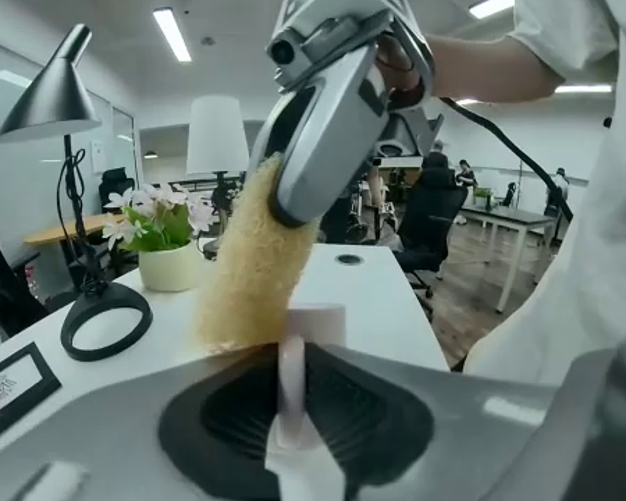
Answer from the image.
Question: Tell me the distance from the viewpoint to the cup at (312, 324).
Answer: 12.3 centimeters

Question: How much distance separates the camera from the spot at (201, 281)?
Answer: 36.0 centimeters

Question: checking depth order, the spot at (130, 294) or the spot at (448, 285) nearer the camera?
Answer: the spot at (130, 294)

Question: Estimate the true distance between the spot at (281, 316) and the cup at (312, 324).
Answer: 3.4 centimeters

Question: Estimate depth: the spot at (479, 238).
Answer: 331.5 centimeters

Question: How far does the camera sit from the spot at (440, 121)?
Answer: 15.2 centimeters

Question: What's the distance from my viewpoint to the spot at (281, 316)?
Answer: 9.6 centimeters

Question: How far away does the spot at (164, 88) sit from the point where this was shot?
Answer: 247.5 centimeters

